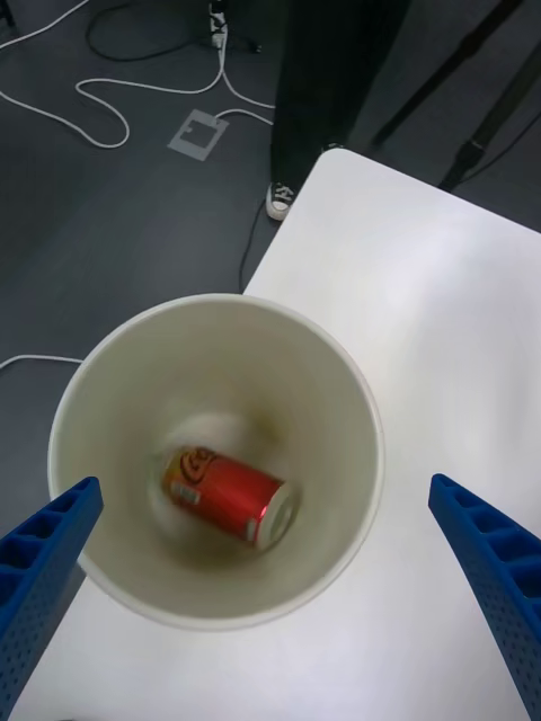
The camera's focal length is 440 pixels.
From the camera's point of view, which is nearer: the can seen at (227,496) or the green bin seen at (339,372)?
The green bin.
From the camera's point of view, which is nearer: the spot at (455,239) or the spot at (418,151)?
The spot at (455,239).
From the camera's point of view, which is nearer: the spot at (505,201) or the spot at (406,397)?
The spot at (406,397).
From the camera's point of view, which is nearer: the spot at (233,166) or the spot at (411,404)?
The spot at (411,404).
